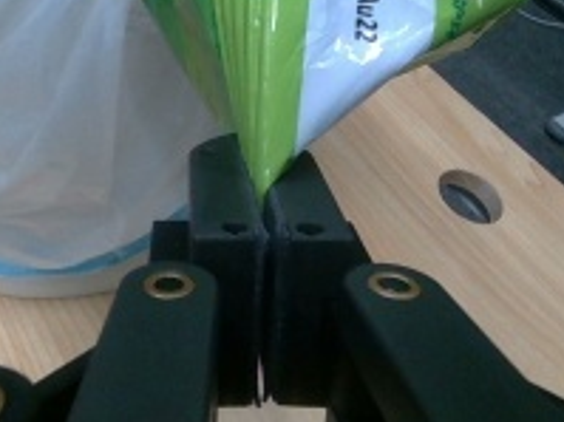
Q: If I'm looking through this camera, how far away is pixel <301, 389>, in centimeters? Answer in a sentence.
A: The camera sees pixel <301, 389> at a depth of 8.6 centimeters.
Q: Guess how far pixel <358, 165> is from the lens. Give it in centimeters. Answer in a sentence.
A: Pixel <358, 165> appears at a camera distance of 46.7 centimeters.
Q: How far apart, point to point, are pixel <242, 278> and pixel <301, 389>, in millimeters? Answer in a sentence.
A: Pixel <301, 389> lies at a distance from pixel <242, 278> of about 18 millimeters.
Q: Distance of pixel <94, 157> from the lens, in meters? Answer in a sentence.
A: In this image, the depth of pixel <94, 157> is roughly 0.191 meters.
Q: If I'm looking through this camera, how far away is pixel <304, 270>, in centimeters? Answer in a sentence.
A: The camera sees pixel <304, 270> at a depth of 8.0 centimeters.
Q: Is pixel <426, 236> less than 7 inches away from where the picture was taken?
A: no
